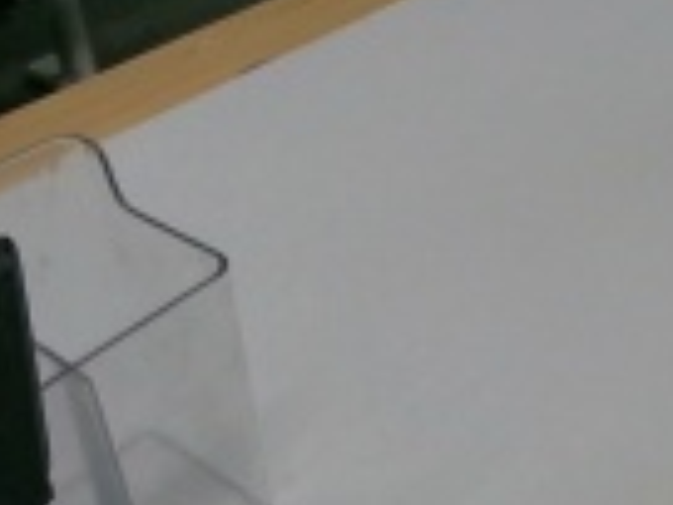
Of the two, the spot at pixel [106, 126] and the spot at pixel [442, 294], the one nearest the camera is the spot at pixel [442, 294].
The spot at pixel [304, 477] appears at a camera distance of 0.315 metres.
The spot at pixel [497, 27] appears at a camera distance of 0.562 metres.
